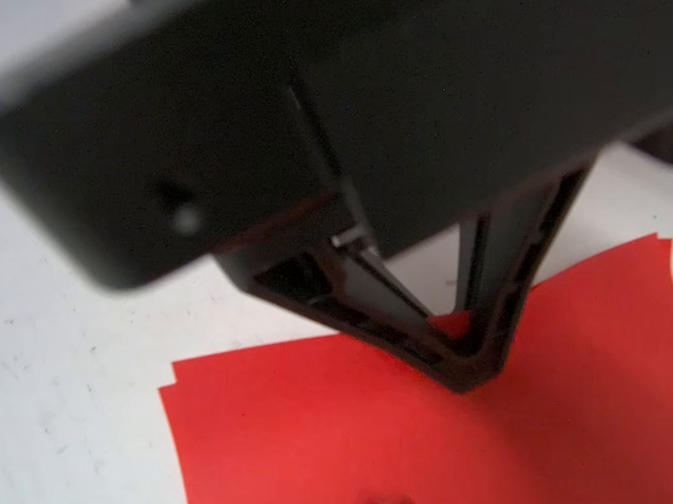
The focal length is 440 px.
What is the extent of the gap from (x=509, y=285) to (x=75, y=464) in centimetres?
11.3

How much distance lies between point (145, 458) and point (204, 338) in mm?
35

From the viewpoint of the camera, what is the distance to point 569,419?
0.109 metres

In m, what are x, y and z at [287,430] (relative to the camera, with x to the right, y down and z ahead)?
(-0.012, 0.043, 0.112)

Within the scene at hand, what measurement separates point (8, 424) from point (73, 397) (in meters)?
0.016

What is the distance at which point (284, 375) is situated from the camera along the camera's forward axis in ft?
0.396

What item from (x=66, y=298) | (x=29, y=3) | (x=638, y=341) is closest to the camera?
(x=638, y=341)

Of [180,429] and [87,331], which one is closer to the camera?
[180,429]

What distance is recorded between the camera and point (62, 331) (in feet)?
0.463

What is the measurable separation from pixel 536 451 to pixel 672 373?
0.047 metres

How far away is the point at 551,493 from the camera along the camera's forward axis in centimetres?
9.8

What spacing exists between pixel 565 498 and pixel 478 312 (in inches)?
1.79

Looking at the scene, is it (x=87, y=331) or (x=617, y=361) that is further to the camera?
(x=87, y=331)

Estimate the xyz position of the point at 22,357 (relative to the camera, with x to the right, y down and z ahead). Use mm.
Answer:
(-92, 30, 136)

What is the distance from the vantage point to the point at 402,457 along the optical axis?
0.106 m

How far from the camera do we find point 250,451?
0.110 metres

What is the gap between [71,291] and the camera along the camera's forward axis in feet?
0.499

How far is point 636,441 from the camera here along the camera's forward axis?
10.4 centimetres

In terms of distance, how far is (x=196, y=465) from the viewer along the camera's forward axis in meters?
0.109

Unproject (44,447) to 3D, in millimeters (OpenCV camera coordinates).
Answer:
(-75, 47, 117)

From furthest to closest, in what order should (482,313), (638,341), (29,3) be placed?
(29,3)
(638,341)
(482,313)
